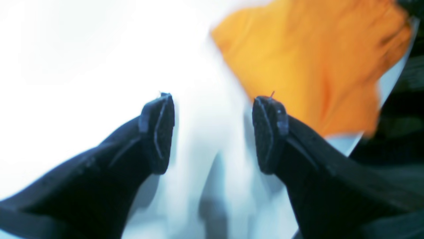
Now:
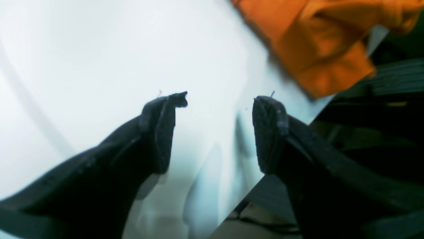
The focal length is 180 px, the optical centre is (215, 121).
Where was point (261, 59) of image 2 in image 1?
[245, 174]
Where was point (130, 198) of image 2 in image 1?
on the gripper
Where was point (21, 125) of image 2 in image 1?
out of view
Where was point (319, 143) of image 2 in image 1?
on the gripper
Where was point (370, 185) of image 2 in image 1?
on the gripper
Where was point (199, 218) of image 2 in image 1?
out of view
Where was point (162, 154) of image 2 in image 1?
on the gripper
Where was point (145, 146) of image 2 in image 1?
on the gripper
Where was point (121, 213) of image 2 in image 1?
on the gripper
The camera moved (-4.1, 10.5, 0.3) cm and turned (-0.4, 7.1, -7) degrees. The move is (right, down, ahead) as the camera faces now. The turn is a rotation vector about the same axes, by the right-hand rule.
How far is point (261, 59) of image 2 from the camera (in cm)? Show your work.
Match in image 1: (245, 174)
Lens distortion: small
Corrected for the turn = (245, 174) rotated by (0.4, -7.1, 7) degrees = (216, 174)
Shift in y = 174 - 59 = 115 px
Pixels from centre = 174 - 121 = 53 px
Depth = (focal length * move down - pixels from centre * move ahead) / shift = (180 * 10.5 - 53 * 0.3) / 115 = (1890 - 15.9) / 115 = 1874.1 / 115 = 16.3 cm
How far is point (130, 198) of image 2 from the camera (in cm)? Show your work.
Match in image 1: it moves with the camera, so can't triangulate
Estimated depth: about 7.6 cm
